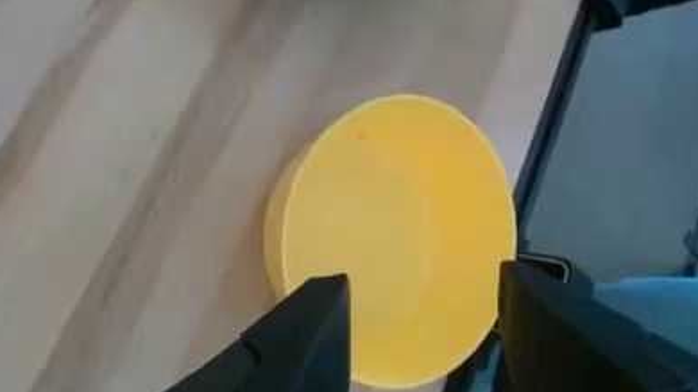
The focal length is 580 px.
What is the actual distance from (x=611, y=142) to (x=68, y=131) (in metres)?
1.760

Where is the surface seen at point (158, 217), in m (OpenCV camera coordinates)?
(-0.073, 0.008, 0.226)

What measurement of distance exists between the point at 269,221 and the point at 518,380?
154 mm

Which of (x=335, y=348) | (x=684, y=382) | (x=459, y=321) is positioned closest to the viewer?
(x=684, y=382)

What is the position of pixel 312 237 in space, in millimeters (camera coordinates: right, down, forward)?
(-16, 18, 254)

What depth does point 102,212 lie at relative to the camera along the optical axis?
215mm

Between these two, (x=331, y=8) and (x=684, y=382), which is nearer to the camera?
(x=684, y=382)

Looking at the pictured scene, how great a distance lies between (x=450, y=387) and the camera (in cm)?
30.6

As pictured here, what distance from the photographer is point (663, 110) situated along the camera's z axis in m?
1.881

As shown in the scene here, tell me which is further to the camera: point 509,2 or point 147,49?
point 509,2

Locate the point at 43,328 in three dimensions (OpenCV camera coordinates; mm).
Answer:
(-107, 46, 206)

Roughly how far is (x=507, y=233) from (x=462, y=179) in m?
0.032

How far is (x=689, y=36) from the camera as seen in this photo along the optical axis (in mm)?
1984

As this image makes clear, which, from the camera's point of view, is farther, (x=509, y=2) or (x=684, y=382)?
(x=509, y=2)

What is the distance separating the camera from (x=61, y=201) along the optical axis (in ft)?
0.683

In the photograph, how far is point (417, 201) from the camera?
0.933ft

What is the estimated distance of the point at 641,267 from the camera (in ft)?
5.913

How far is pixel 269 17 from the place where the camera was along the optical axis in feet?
0.817

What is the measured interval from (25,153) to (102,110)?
0.098ft

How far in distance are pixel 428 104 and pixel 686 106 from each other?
2.081m

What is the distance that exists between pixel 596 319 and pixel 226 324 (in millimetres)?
187

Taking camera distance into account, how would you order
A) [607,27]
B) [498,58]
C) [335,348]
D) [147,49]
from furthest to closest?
[607,27] → [498,58] → [147,49] → [335,348]

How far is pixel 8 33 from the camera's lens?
198 mm
